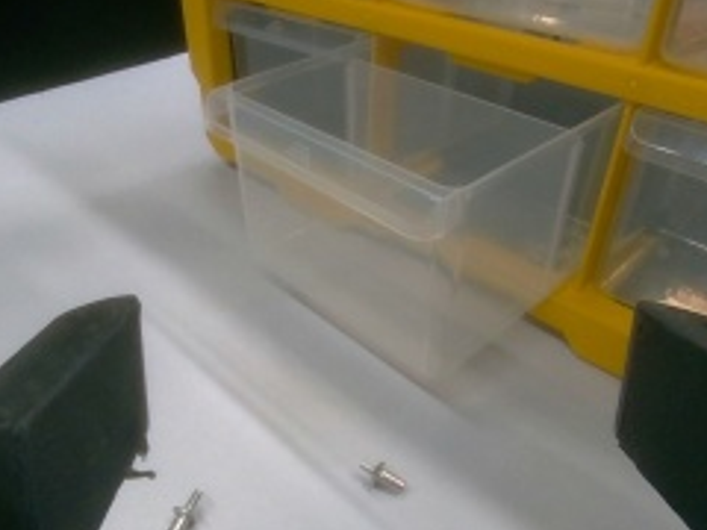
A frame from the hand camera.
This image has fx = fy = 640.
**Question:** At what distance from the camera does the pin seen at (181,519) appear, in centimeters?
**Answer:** 20.3

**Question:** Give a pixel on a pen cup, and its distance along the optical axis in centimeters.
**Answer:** Not in frame

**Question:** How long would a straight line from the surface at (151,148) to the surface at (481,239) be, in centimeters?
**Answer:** 31.1

